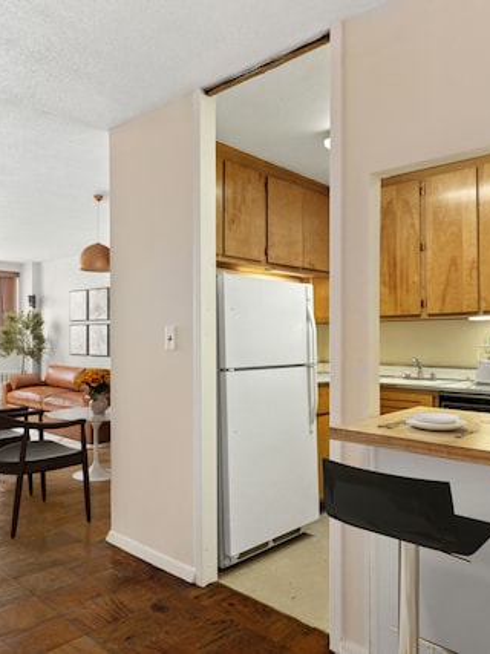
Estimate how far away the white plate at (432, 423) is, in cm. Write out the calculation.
Edge pixels: (405, 422), (466, 422)
Real size ≈ 21.0 cm
Apparent size = 466 - 405 = 61 px
Focal length ≈ 510 px
Depth = focal length × real size / apparent size = 510 × 21.0 / 61 = 175.6 cm
